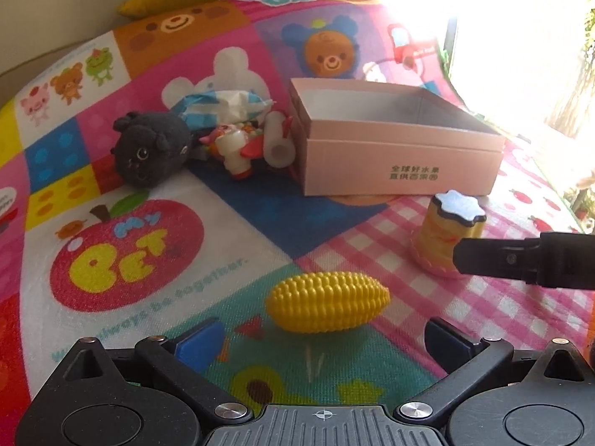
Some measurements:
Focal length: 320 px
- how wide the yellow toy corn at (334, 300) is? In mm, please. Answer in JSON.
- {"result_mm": 29}
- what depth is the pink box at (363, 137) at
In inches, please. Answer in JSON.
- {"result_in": 9.5}
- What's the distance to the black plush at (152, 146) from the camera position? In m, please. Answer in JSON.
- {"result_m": 0.233}
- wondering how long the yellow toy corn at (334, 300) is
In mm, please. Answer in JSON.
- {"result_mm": 64}
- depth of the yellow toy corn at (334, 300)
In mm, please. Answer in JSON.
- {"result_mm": 146}
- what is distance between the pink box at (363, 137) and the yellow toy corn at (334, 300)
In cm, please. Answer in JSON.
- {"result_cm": 14.9}
